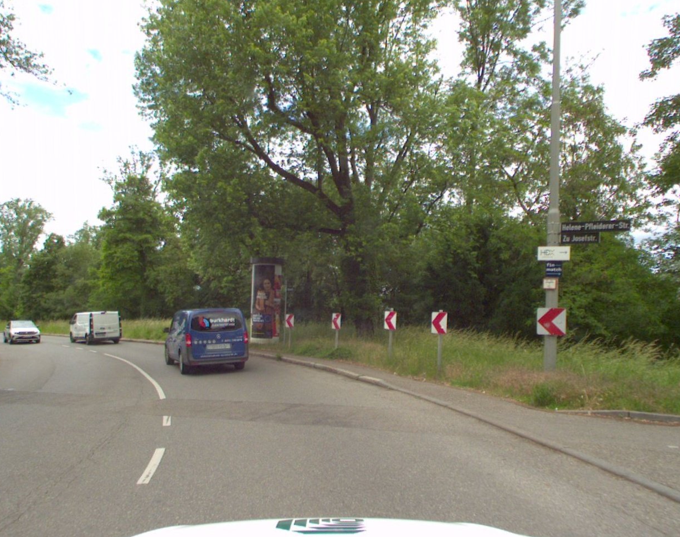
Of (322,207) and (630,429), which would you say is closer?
(630,429)

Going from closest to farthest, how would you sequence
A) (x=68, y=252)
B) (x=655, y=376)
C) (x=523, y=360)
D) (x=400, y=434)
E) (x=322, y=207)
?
1. (x=400, y=434)
2. (x=655, y=376)
3. (x=523, y=360)
4. (x=322, y=207)
5. (x=68, y=252)

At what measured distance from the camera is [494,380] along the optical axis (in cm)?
1056

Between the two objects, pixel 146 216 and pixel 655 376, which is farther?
pixel 146 216

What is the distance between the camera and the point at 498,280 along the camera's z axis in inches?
789

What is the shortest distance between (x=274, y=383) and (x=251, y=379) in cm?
131

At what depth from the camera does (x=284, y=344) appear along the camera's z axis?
22.1 m

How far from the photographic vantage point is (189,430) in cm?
742

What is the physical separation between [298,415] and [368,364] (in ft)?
23.8

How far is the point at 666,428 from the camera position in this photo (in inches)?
284

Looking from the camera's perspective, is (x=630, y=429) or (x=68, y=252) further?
(x=68, y=252)

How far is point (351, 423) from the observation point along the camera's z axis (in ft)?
25.3

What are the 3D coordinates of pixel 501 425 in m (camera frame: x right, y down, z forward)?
(2.14, 2.10, 7.19)

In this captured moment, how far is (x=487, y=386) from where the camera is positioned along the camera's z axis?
10.5m

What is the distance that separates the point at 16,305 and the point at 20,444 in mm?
69083

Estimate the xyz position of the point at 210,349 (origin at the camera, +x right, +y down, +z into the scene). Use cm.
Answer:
(-360, 220, 1443)

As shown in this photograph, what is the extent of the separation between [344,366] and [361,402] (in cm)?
499

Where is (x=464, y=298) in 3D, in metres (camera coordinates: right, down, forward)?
(4.52, 1.16, 20.02)

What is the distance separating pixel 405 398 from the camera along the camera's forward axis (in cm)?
964

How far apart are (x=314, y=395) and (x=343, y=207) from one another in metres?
12.8

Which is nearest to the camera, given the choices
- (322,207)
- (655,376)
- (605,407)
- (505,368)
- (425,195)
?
(605,407)

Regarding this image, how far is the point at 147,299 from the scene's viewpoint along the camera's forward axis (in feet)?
153

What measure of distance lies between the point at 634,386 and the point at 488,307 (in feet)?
39.6
